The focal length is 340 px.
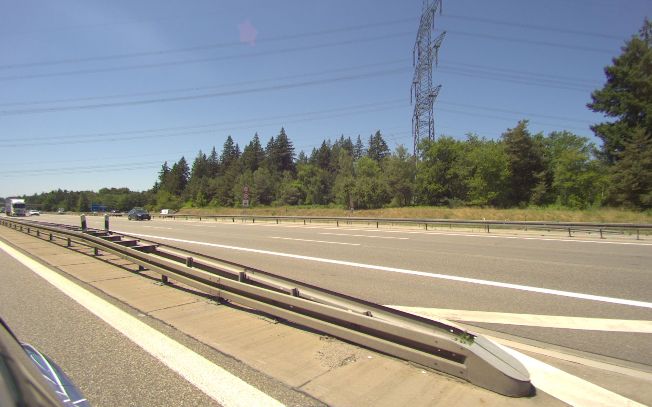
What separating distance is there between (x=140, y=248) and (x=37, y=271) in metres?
2.44

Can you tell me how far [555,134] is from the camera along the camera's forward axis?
69578 mm

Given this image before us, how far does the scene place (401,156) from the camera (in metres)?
72.0

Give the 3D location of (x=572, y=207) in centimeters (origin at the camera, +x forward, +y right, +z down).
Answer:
(5244, 3892, 78)

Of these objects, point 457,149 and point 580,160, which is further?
point 457,149

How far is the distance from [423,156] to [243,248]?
64.0m

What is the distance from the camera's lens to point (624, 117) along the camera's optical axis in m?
48.4

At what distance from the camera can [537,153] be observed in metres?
59.9

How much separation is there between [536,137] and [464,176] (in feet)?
69.0

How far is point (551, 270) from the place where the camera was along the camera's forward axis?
788 cm

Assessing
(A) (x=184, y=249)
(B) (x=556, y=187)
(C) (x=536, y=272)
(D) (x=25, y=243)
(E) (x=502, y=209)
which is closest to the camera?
(C) (x=536, y=272)

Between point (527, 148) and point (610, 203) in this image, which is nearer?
point (610, 203)

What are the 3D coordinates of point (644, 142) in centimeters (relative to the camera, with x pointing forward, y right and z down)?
(4673, 4455, -796)

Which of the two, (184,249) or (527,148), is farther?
(527,148)

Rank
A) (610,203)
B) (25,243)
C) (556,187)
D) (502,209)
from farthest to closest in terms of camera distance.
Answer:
(556,187) > (502,209) > (610,203) > (25,243)

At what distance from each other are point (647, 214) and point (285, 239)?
44.1m

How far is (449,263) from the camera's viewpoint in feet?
29.4

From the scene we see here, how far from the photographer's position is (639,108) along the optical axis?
47.2 metres

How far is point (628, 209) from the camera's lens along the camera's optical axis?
46.1 meters

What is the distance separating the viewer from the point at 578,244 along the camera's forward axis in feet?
43.6

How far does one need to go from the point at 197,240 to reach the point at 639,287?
15.4 meters

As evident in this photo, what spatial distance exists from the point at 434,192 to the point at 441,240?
52.4 metres

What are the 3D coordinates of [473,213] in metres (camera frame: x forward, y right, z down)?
(50.59, 22.82, 1.66)
